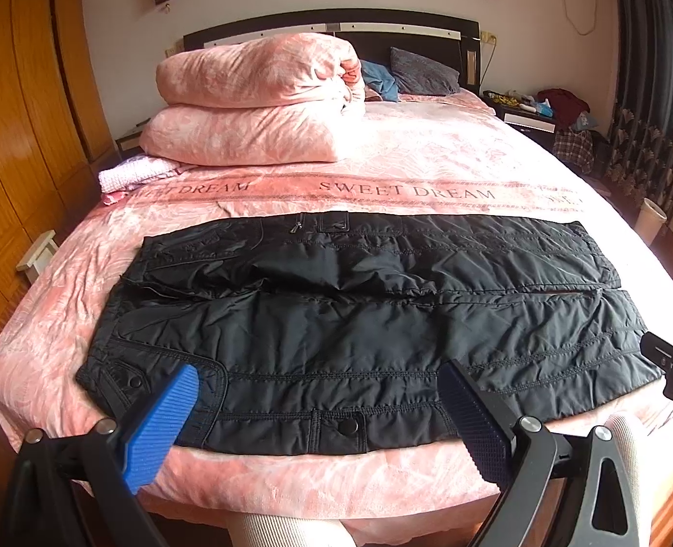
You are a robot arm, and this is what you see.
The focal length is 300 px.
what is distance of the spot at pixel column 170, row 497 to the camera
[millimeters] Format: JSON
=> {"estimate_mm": 218}
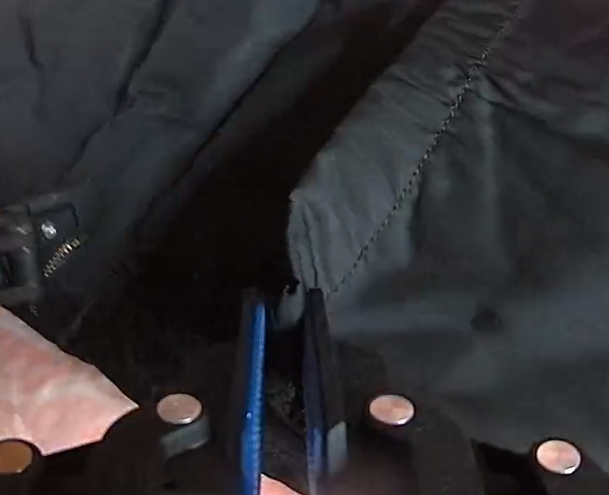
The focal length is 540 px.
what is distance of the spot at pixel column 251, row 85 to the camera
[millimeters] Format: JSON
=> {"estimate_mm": 241}
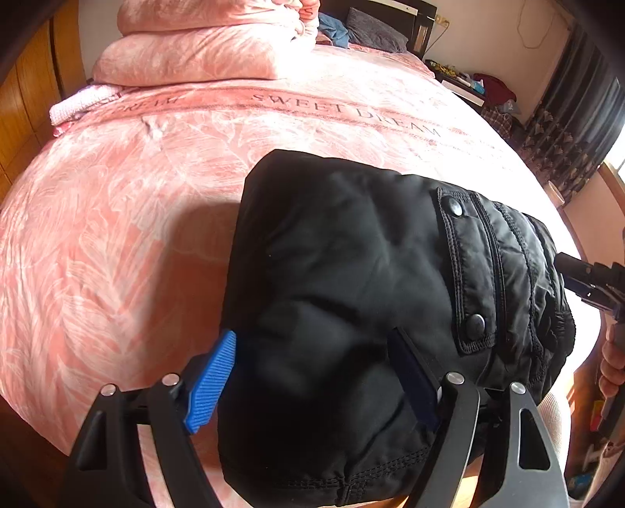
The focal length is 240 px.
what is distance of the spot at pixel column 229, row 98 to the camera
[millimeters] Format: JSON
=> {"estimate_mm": 372}
